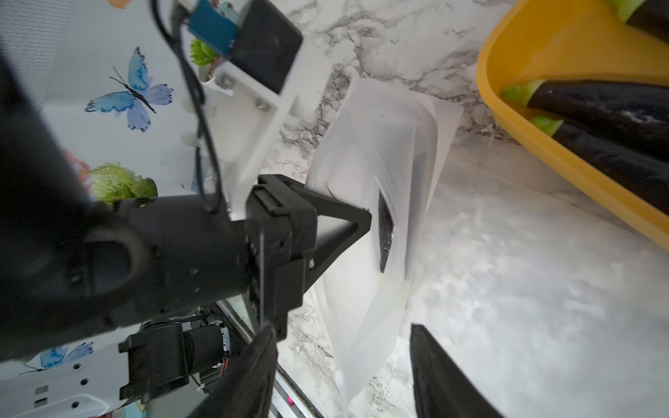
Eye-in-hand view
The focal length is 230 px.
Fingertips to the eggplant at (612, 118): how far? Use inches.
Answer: 9.9 in
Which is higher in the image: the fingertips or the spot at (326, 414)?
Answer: The fingertips
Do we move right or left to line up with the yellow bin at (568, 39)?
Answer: Right
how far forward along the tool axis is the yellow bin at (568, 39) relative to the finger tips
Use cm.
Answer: 20.3 cm
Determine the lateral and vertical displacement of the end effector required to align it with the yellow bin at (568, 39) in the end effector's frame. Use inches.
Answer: Right 8.5 in; up 4.8 in
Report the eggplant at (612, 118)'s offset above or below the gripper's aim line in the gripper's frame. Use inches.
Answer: Up 2.6 in
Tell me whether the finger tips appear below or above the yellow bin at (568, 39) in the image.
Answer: Below
